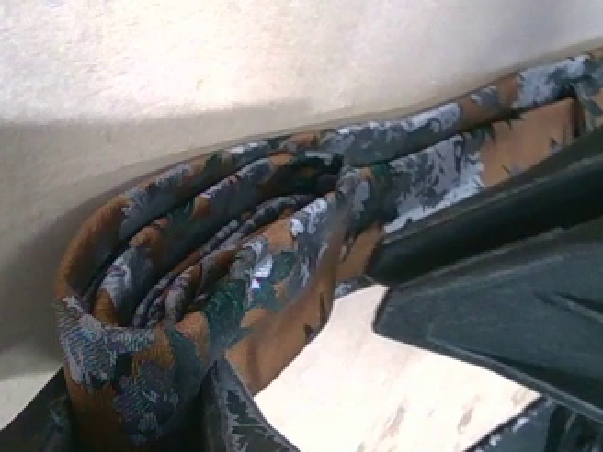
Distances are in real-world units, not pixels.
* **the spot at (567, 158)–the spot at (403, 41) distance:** 0.06 m
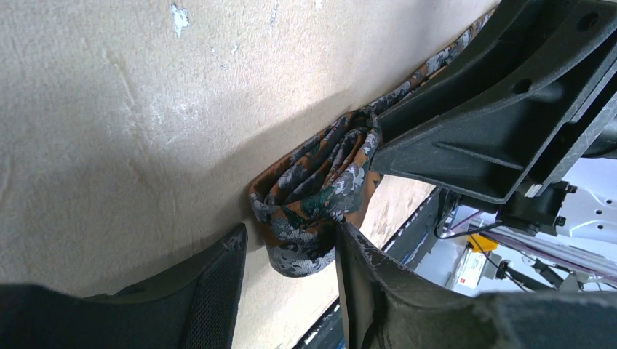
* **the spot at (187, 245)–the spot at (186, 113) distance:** 0.05 m
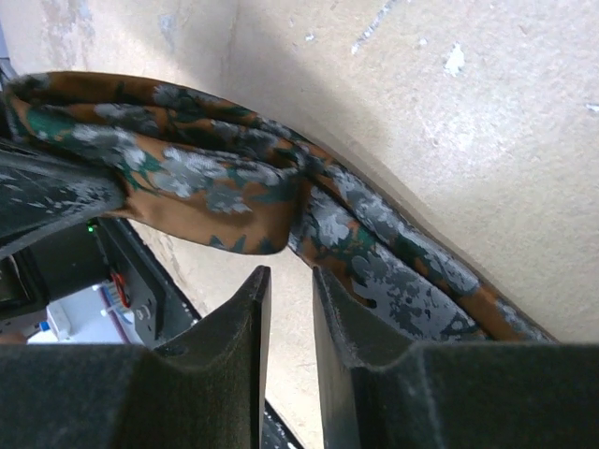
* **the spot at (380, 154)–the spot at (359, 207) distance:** 0.02 m
